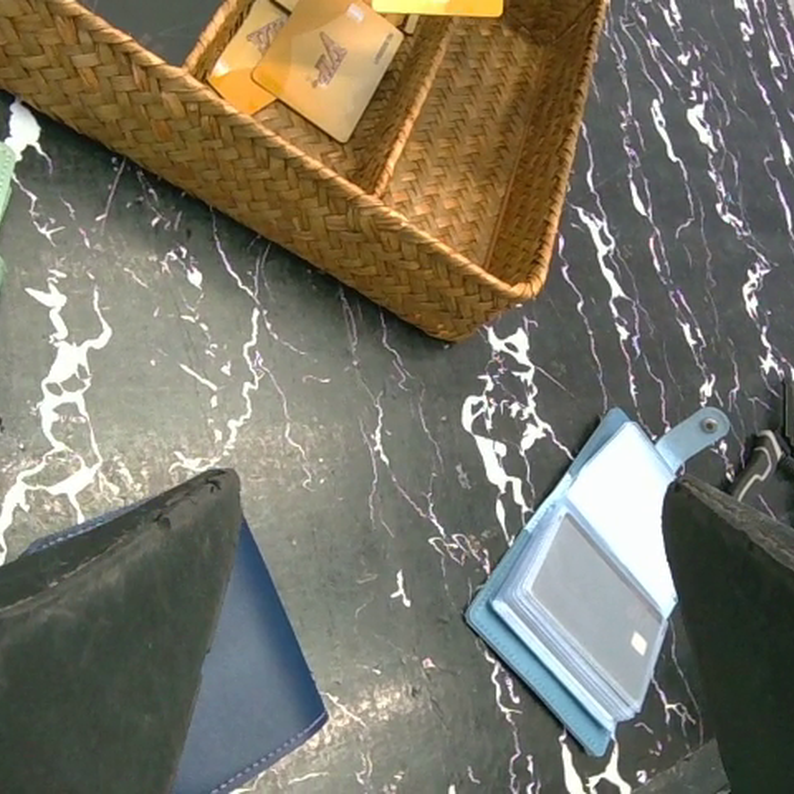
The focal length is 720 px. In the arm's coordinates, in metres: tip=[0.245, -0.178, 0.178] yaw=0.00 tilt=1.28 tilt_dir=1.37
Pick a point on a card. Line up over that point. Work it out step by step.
Card: at (330, 57)
Spot straight below the gripper: (218, 568)
Offset right in the picture ≈ 0.022 m
Offset up in the picture ≈ 0.258 m
Picture right, in the arm's axes = (cos(yaw), sin(yaw)) = (cos(0.00), sin(0.00)) = (1.000, 0.000)
Picture up, in the arm's axes = (-sin(yaw), cos(yaw)) = (0.000, 1.000)
Move = offset right · picture right + offset up · picture up = 0.022 · (1.000, 0.000) + 0.258 · (0.000, 1.000) = (0.022, 0.258) m
Goal = tip + move = (0.245, -0.178) + (0.022, 0.258) = (0.267, 0.080) m
Distance to move = √(0.022² + 0.258²) = 0.259 m
Lined up before the move (within 0.02 m)? 0.259 ≥ 0.02, so no
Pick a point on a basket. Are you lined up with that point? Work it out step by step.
Basket: at (470, 186)
Spot straight below the gripper: (218, 568)
Offset right in the picture ≈ 0.115 m
Offset up in the picture ≈ 0.222 m
Picture right, in the arm's axes = (cos(yaw), sin(yaw)) = (cos(0.00), sin(0.00)) = (1.000, 0.000)
Picture up, in the arm's axes = (-sin(yaw), cos(yaw)) = (0.000, 1.000)
Move = offset right · picture right + offset up · picture up = 0.115 · (1.000, 0.000) + 0.222 · (0.000, 1.000) = (0.115, 0.222) m
Goal = tip + move = (0.245, -0.178) + (0.115, 0.222) = (0.360, 0.044) m
Distance to move = √(0.115² + 0.222²) = 0.250 m
Lined up (within 0.02 m)? 0.250 ≥ 0.02, so no
